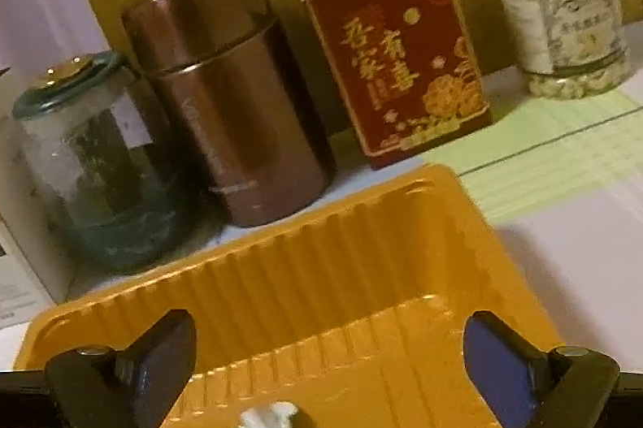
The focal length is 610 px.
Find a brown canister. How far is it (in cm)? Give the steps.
Position in the image: (207, 37)
Endpoints: (175, 119), (297, 66)
Size in pixels = √((297 - 175)² + (119 - 66)²) = 133 px
Actual size ≈ 10.0 cm
Distance from the camera = focal length · actual size / size in pixels = 610 · 10.0 / 133 = 45.9 cm
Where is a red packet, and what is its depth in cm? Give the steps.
Position in the image: (388, 23)
Endpoints: (332, 71), (462, 21)
Size in pixels = √((462 - 332)² + (71 - 21)²) = 139 px
Actual size ≈ 10.5 cm
Distance from the camera = focal length · actual size / size in pixels = 610 · 10.5 / 139 = 46.1 cm
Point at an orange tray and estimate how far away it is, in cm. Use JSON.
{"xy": [338, 312], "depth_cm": 34.2}
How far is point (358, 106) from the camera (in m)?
0.458
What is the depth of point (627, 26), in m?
0.549
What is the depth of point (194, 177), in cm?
49.1
